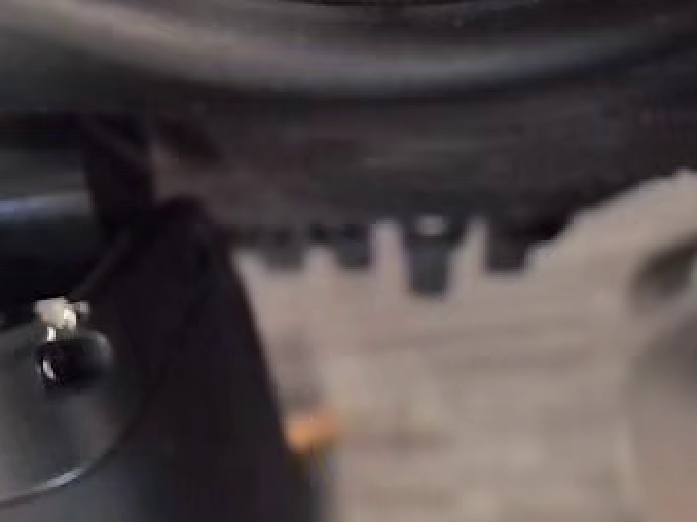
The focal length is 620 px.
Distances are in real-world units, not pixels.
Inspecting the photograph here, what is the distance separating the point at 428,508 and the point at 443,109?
80.9 cm

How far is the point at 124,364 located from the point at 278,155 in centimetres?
2.5

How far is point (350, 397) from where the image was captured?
83.4 centimetres

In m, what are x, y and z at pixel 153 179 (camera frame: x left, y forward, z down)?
(0.020, 0.065, -0.008)

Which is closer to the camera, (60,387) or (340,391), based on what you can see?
(60,387)

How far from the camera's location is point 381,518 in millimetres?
827

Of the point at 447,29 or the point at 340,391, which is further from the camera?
the point at 340,391

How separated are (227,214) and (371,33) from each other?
32 millimetres

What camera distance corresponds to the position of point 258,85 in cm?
5.2

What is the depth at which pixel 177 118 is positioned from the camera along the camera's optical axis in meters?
0.056

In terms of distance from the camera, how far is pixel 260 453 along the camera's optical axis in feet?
0.226

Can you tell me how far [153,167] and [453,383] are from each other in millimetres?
716

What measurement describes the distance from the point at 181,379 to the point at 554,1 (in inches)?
1.78

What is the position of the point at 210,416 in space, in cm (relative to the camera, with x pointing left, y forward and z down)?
(1.4, 6.2, 1.6)

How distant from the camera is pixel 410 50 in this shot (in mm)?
51

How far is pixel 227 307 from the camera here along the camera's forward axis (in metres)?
0.068

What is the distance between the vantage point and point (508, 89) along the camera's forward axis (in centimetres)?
5.4

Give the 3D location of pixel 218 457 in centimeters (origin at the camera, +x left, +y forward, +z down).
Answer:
(1.3, 6.2, 2.0)

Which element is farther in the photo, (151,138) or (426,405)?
(426,405)

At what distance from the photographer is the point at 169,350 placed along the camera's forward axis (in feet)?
0.191

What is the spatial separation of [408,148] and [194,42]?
0.077ft
